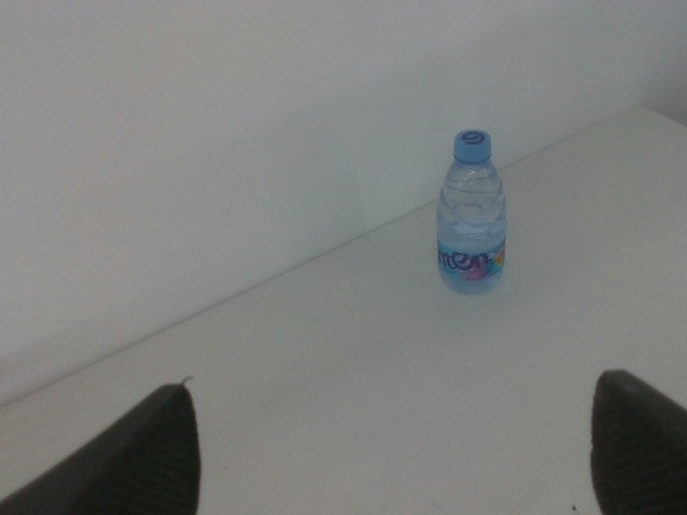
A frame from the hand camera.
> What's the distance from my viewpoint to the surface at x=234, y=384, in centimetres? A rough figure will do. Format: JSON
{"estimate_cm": 59}
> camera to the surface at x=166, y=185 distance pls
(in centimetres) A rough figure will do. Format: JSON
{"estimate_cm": 57}
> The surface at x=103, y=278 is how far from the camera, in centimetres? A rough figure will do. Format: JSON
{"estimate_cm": 59}
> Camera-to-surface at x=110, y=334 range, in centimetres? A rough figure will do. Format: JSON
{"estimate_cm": 63}
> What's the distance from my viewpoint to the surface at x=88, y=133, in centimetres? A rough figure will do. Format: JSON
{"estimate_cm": 51}
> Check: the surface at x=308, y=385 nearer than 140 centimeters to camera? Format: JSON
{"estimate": true}
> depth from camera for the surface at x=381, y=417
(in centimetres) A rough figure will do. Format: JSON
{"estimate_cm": 54}
